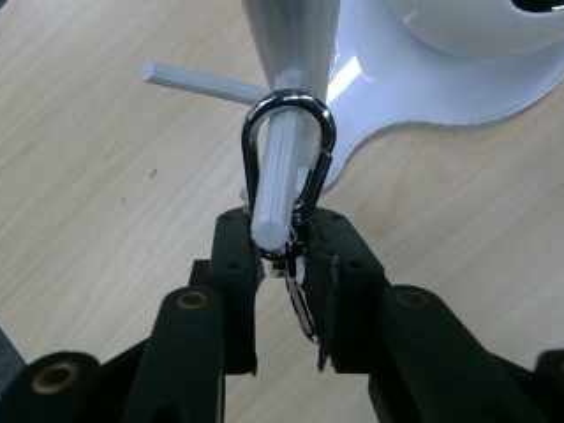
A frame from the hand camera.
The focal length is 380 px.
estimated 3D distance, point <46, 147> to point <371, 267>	0.323 m
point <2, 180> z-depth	0.310 m
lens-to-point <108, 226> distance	0.302 m
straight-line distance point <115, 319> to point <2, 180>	0.158 m
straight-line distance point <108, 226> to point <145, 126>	0.087 m
